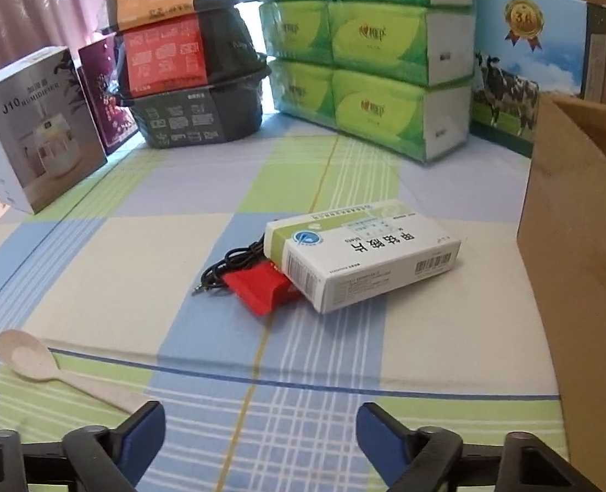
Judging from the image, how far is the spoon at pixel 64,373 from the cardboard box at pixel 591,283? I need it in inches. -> ~13.1 inches
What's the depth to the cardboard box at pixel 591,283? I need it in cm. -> ~17.3 centimetres
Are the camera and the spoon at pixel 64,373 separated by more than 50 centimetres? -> no
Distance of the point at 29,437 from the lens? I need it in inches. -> ~8.0 inches
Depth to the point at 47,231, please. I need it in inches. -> ~15.8 inches
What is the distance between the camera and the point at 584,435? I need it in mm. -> ~155 millimetres
